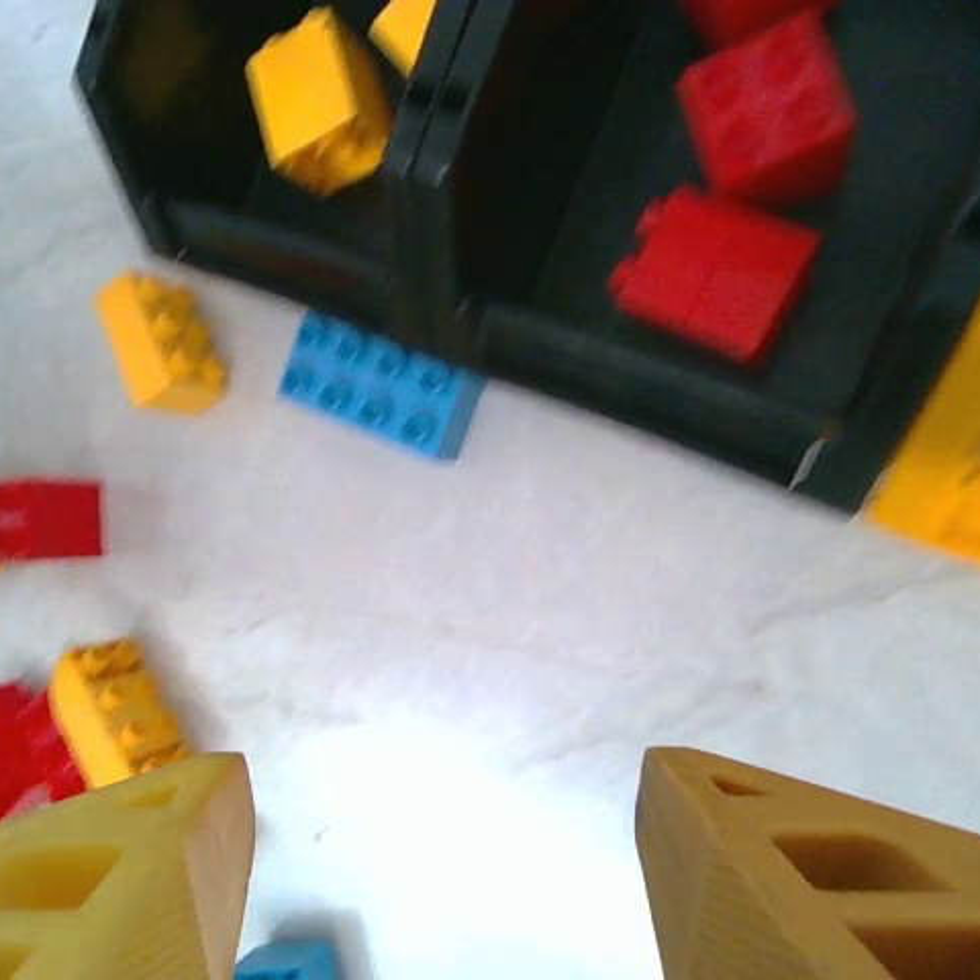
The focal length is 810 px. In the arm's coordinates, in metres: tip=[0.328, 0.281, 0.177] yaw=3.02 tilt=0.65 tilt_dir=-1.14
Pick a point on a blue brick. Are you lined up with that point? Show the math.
Blue brick: at (346, 372)
Where the gripper would land if it went straight down: (640, 649)
Offset right in the picture: about -0.089 m
Offset up in the picture: about 0.089 m
Picture right, in the arm's axes = (cos(yaw), sin(yaw)) = (cos(3.02), sin(3.02)) = (-0.993, 0.121)
Picture up, in the arm's axes = (-sin(yaw), cos(yaw)) = (-0.121, -0.993)
Move = offset right * picture right + offset up * picture up = -0.089 * (-0.993, 0.121) + 0.089 * (-0.121, -0.993) = (0.078, -0.099) m
Target = tip + move = (0.328, 0.281) + (0.078, -0.099) = (0.406, 0.182) m
Length of the move = sqrt(0.078^2 + (-0.099)^2) = 0.126 m
Lined up (within 0.02 m)? 0.126 >= 0.02, so no
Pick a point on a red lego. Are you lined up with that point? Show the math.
Red lego: at (768, 103)
Where the gripper would land if it went straight down: (640, 649)
Offset right in the picture: about 0.042 m
Offset up in the picture: about 0.137 m
Picture right, in the arm's axes = (cos(yaw), sin(yaw)) = (cos(3.02), sin(3.02)) = (-0.993, 0.121)
Picture up, in the arm's axes = (-sin(yaw), cos(yaw)) = (-0.121, -0.993)
Move = offset right * picture right + offset up * picture up = 0.042 * (-0.993, 0.121) + 0.137 * (-0.121, -0.993) = (-0.058, -0.131) m
Target = tip + move = (0.328, 0.281) + (-0.058, -0.131) = (0.270, 0.150) m
Length of the move = sqrt((-0.058)^2 + (-0.131)^2) = 0.143 m
Lined up (within 0.02 m)? 0.143 >= 0.02, so no
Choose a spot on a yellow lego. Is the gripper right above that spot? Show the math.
Yellow lego: at (313, 82)
Where the gripper would land if it went straight down: (640, 649)
Offset right in the picture: about -0.090 m
Offset up in the picture: about 0.178 m
Picture right, in the arm's axes = (cos(yaw), sin(yaw)) = (cos(3.02), sin(3.02)) = (-0.993, 0.121)
Picture up, in the arm's axes = (-sin(yaw), cos(yaw)) = (-0.121, -0.993)
Move = offset right * picture right + offset up * picture up = -0.090 * (-0.993, 0.121) + 0.178 * (-0.121, -0.993) = (0.068, -0.188) m
Target = tip + move = (0.328, 0.281) + (0.068, -0.188) = (0.396, 0.093) m
Length of the move = sqrt(0.068^2 + (-0.188)^2) = 0.200 m
Lined up (within 0.02 m)? 0.200 >= 0.02, so no
